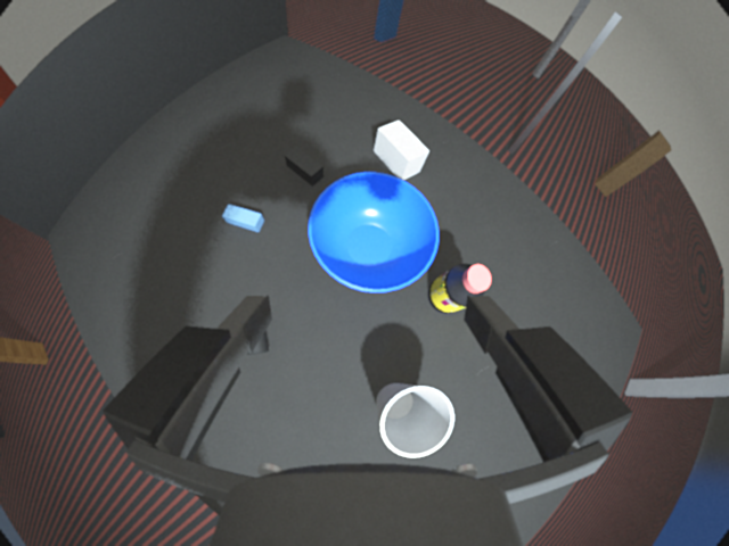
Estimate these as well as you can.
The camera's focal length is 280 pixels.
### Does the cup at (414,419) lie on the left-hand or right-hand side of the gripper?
Right, as far as I can tell.

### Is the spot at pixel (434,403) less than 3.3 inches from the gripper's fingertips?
No

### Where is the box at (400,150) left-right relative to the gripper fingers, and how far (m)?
Something like 0.048 meters to the right.

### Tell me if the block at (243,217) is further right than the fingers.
No

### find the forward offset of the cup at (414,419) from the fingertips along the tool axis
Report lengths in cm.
11.1 centimeters ahead.

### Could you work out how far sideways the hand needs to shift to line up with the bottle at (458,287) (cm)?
10.5 centimeters to the right, more or less.

